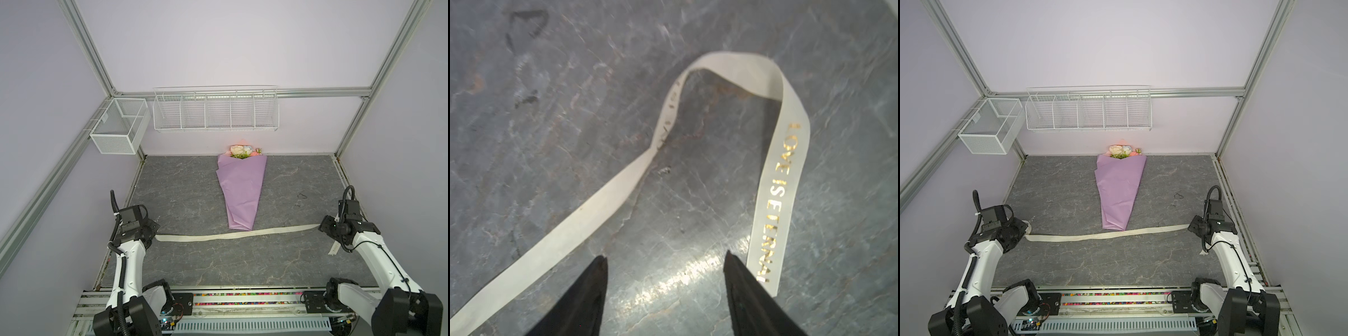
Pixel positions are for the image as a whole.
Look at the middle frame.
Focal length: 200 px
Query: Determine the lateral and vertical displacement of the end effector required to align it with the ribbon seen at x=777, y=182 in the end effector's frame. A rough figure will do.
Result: Right 8 cm and up 0 cm.
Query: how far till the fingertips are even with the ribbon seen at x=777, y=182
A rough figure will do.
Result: About 6 cm.
